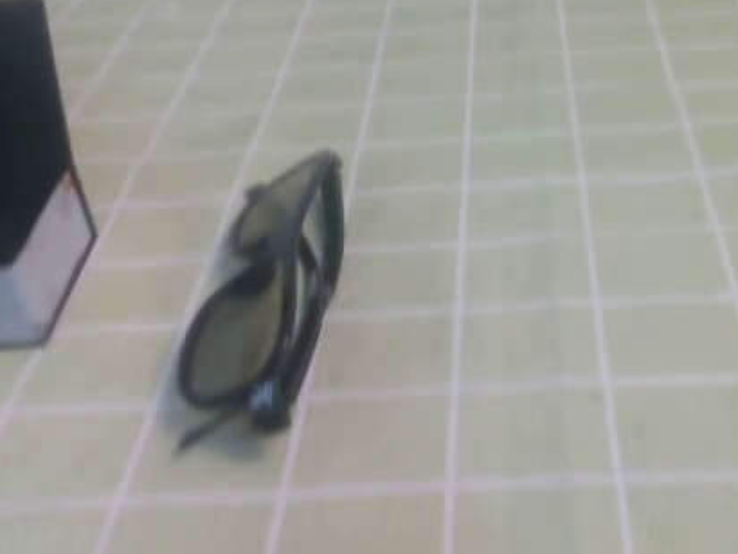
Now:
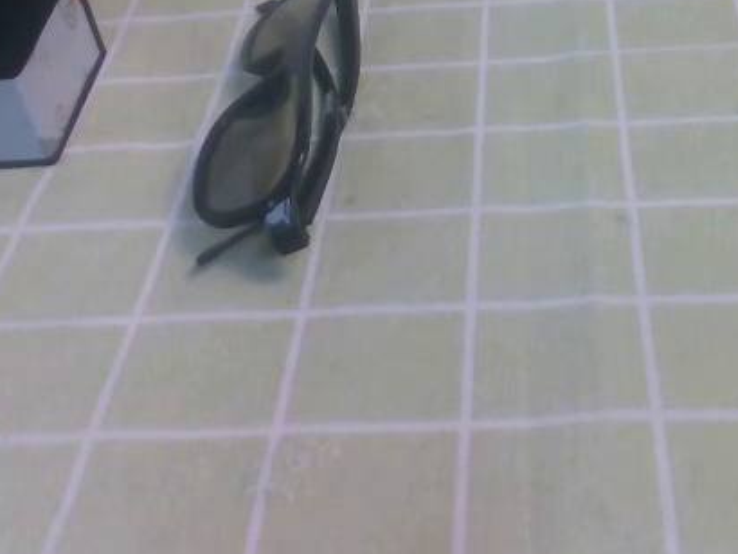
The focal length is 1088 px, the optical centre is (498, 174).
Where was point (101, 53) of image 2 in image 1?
[92, 238]
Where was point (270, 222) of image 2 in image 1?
[254, 403]
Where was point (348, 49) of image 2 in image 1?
[332, 232]
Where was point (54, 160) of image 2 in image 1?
[43, 343]
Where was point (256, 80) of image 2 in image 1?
[243, 264]
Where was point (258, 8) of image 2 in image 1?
[246, 192]
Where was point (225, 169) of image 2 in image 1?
[211, 351]
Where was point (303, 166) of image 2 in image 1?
[287, 347]
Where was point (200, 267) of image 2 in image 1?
[184, 447]
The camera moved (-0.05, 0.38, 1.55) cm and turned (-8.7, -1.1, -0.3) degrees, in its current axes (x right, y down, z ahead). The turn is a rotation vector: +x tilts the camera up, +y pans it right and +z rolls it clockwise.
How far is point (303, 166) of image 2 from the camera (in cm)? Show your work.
Same point in image 1: (287, 347)
Lens distortion: small
With the camera's turn undone = (287, 347) rotated by (8.7, 1.1, 0.3) degrees = (311, 179)
Disparity in y = 179 - 166 = 13 px
Pixels from centre = 179 - 174 = 5 px
Depth = (focal length × move down - pixels from centre × move ahead) / disparity = (1088 × 0.38 - 5 × 1.55) / 13 = (413.44 - 7.75) / 13 = 405.69 / 13 = 31.2 cm
